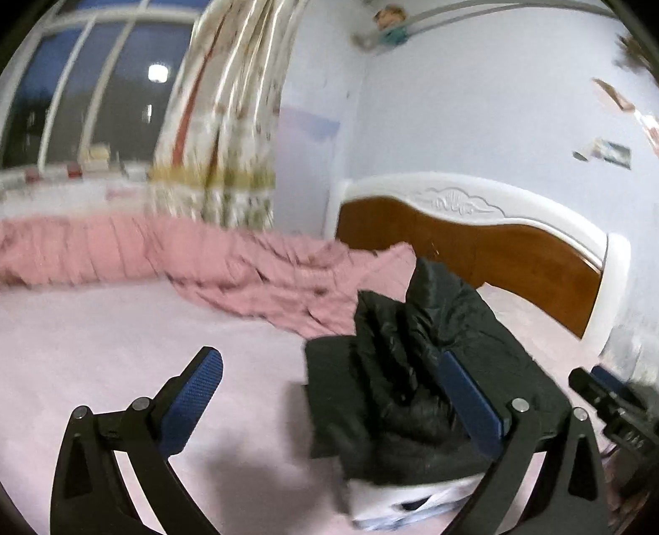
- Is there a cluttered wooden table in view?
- No
- What's nearer the camera in this picture, the surface at (407, 230) or the folded black puffer jacket near (418, 373)? Reply in plain English.
- The folded black puffer jacket near (418, 373) is nearer.
- Taking depth into account, what's the distance between the surface at (310, 124) and the rumpled pink quilt near (163, 256) in millimeters? Reply in plain English.
- Roughly 1001 millimeters.
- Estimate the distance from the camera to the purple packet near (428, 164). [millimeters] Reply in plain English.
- I can't find the purple packet in this picture.
- What's the camera's distance to the curtain in millimeters? Reply in plain English.
- Somewhere near 856 millimeters.
